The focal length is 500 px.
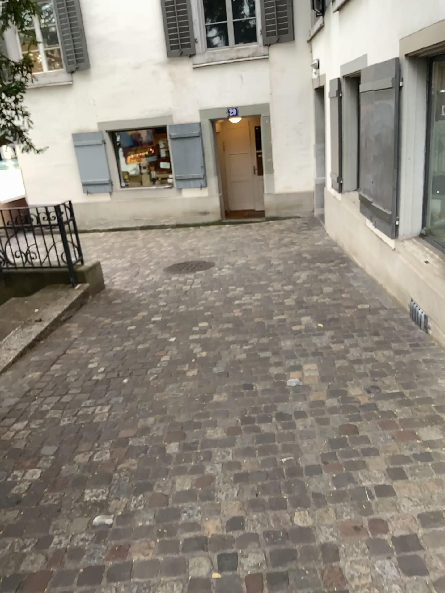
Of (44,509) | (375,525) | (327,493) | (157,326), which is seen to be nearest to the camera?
(375,525)

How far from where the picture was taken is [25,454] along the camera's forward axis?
9.02ft

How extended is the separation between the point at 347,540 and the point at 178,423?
124cm

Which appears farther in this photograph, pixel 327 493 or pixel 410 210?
pixel 410 210

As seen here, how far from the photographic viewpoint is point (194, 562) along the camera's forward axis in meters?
1.84

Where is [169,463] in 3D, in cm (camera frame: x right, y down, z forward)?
(-26, 87, 250)

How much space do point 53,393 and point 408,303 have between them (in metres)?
2.82

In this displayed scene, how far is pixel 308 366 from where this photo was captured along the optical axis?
336 centimetres

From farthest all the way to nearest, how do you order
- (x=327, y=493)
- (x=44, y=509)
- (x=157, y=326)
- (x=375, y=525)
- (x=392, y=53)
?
(x=157, y=326) → (x=392, y=53) → (x=44, y=509) → (x=327, y=493) → (x=375, y=525)

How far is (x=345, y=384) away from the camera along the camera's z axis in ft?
9.93

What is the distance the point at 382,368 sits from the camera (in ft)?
10.4

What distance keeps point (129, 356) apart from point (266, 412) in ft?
4.84

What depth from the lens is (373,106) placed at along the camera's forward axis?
14.8 ft

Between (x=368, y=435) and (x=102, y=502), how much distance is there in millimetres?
1320

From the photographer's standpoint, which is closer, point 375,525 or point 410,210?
point 375,525

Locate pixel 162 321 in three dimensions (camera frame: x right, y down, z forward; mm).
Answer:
(-551, 298, 4625)

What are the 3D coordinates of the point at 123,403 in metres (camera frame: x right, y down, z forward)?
(-0.64, 0.73, 3.20)

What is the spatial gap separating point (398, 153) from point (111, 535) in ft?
11.2

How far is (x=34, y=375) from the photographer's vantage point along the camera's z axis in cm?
380

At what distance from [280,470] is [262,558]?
1.75 feet

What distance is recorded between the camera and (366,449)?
238 cm

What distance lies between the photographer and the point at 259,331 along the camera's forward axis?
4098mm
